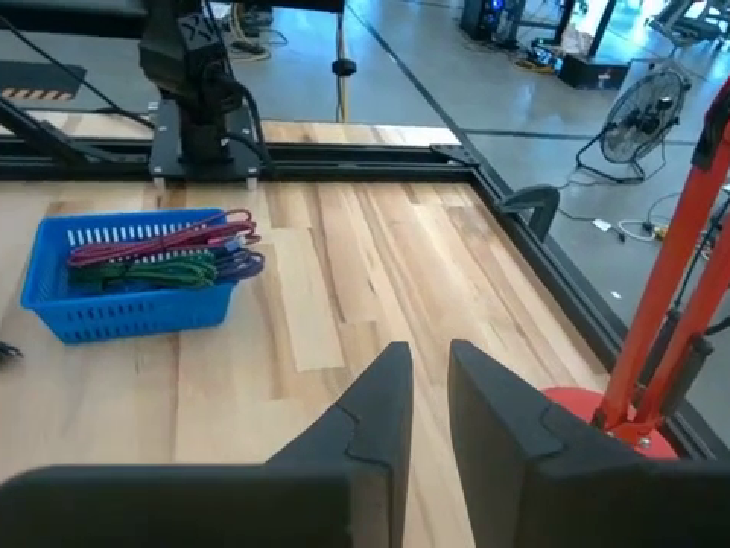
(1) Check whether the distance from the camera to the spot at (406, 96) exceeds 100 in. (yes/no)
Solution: yes
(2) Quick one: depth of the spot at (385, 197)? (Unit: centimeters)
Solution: 65.7 cm
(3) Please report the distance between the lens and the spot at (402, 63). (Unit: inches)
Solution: 155.1 in
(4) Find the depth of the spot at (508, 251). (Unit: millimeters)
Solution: 597 mm
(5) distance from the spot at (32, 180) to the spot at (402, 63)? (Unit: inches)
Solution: 149.0 in
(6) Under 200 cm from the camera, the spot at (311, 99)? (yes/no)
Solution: no
